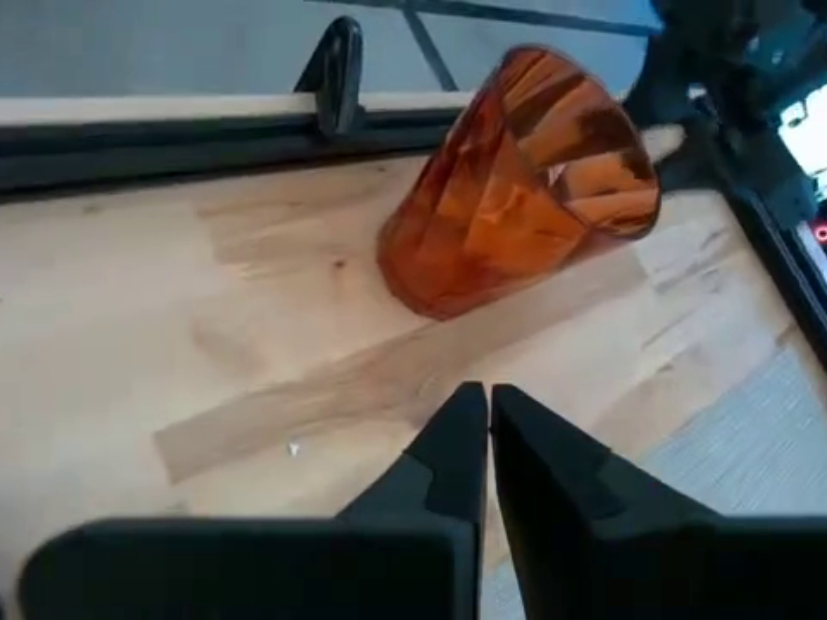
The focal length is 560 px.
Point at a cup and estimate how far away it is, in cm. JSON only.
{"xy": [512, 181], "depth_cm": 21.3}
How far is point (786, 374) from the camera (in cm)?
49.5
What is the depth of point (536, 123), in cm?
26.2
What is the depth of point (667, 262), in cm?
45.1
